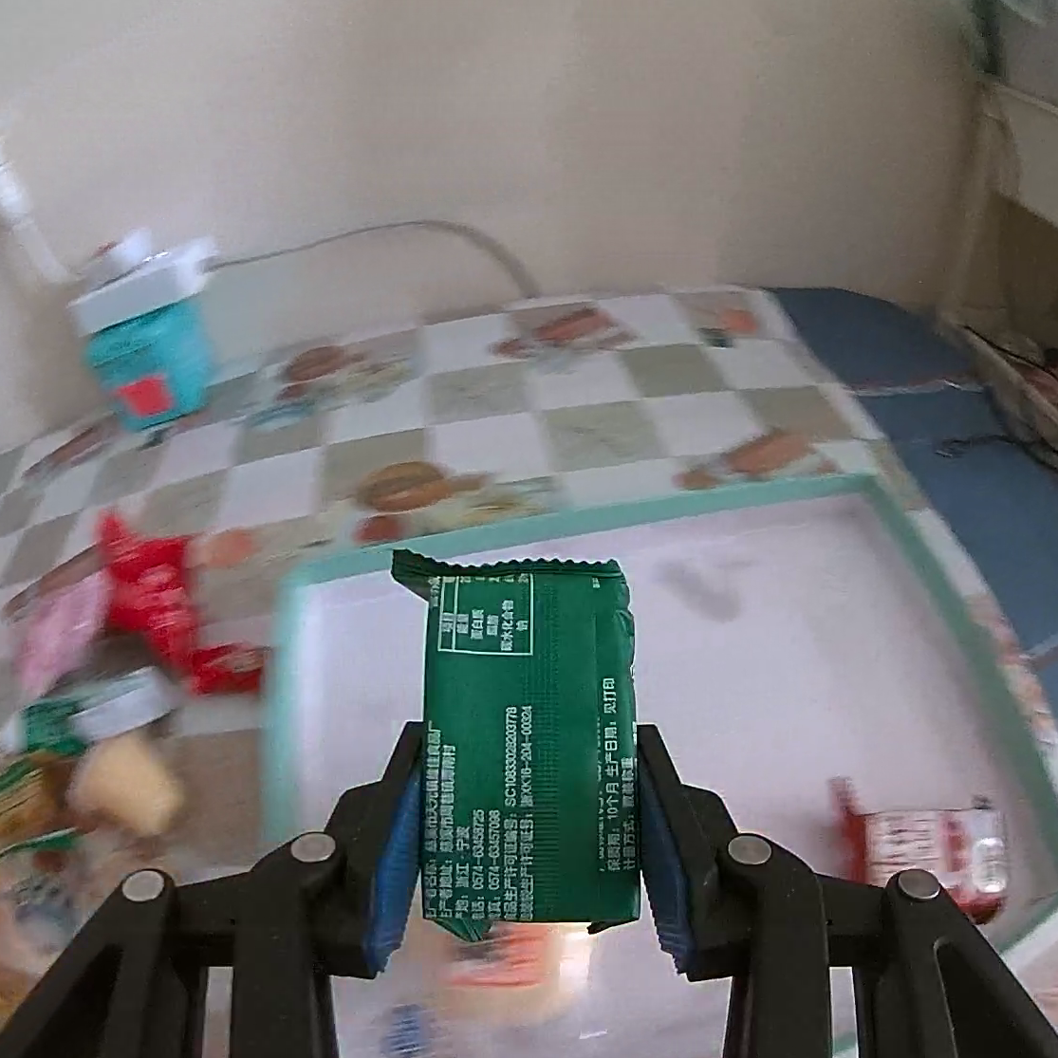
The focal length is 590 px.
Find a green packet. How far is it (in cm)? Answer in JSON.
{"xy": [529, 733], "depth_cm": 10.6}
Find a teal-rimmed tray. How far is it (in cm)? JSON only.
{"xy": [908, 538], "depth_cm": 24.6}
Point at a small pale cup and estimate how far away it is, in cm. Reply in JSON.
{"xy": [120, 785], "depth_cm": 18.4}
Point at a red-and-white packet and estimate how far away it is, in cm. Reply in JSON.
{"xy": [927, 851], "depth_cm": 15.4}
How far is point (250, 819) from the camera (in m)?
0.21
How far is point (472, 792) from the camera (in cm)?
10.1
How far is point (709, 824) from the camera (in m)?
0.08
